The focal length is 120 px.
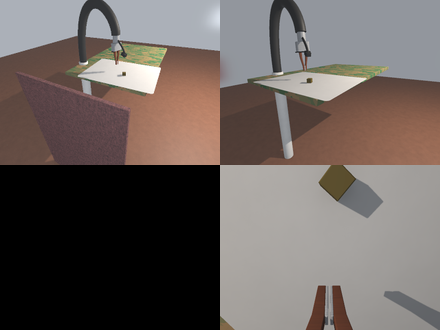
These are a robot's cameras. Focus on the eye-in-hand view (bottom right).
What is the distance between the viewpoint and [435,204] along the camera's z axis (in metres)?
0.145

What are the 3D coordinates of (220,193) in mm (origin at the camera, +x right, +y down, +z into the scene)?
(-131, -64, 144)

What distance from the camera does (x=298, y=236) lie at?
0.161m

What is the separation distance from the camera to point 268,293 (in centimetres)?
19.3

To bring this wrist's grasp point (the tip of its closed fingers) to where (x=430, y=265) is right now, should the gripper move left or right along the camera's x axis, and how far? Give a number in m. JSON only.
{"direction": "right", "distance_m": 0.147}

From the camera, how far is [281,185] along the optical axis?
0.459 ft

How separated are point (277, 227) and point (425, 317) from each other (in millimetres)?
282

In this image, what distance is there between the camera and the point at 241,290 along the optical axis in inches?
7.54

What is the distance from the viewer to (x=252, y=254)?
0.170 meters

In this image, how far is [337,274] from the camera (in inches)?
7.09

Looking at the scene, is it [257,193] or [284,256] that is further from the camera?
[284,256]

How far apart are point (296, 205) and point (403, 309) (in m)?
0.235

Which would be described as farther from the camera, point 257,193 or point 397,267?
point 397,267

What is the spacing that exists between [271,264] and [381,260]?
6.31 inches

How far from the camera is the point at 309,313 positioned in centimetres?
20.7

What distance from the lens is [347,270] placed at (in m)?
0.177

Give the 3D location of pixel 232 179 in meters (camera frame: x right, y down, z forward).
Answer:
(-0.113, -0.079, 0.138)

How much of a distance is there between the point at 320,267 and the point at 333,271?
0.021m

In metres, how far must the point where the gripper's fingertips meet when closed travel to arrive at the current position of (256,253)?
0.121

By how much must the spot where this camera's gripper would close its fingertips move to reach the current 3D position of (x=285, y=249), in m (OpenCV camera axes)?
(-0.062, -0.037, 0.053)

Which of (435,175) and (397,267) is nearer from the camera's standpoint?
(435,175)

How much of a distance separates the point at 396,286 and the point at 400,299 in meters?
0.027

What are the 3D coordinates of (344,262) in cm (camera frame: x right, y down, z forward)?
(2.1, 2.2, 17.3)

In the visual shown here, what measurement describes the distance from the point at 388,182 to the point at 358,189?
3.5 centimetres
